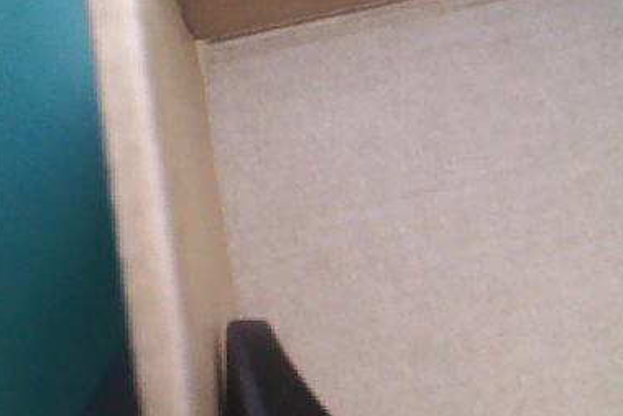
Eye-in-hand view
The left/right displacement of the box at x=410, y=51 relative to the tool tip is 0.040 meters right.
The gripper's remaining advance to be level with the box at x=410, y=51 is 0.050 meters.
